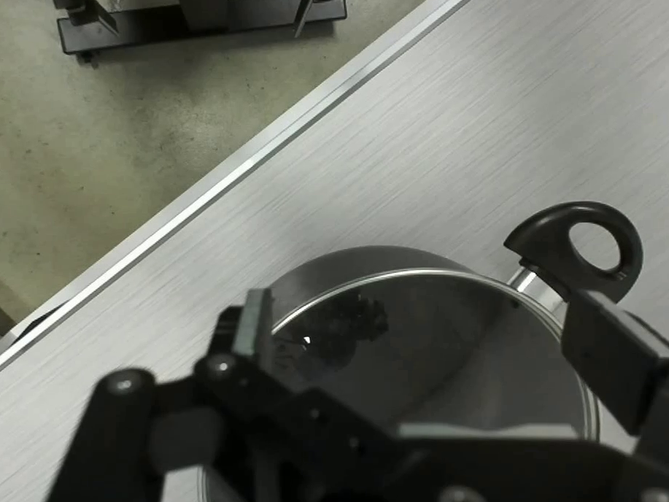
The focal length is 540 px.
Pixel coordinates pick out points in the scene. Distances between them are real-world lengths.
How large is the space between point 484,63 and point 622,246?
15.9 centimetres

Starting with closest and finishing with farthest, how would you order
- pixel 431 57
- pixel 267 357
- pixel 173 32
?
pixel 267 357 < pixel 431 57 < pixel 173 32

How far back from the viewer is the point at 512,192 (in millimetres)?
416

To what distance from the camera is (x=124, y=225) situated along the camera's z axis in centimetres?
128.8

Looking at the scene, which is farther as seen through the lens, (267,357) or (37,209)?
(37,209)

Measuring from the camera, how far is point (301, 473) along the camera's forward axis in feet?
0.30

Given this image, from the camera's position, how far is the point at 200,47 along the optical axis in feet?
4.04

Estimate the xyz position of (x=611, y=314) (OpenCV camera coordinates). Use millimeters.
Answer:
(73, 17, 143)

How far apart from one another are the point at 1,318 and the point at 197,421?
54.62 inches

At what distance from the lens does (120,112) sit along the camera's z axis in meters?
1.24

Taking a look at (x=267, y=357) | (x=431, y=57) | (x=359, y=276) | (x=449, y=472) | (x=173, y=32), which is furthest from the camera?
(x=173, y=32)

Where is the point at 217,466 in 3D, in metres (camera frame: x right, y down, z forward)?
(-0.025, 0.046, 0.115)

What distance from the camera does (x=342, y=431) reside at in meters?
0.09

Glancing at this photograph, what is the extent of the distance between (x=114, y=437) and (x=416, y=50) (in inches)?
13.89

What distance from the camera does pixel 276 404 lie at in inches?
3.79

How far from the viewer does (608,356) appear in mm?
141

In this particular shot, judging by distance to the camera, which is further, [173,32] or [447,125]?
[173,32]

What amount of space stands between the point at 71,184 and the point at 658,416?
135.4cm

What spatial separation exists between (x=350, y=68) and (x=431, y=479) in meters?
0.38

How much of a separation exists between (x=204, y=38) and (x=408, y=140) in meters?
0.98

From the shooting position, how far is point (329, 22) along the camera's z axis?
1262mm

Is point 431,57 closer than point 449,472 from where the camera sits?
No

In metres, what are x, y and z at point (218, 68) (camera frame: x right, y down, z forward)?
(-0.273, -0.430, 1.248)
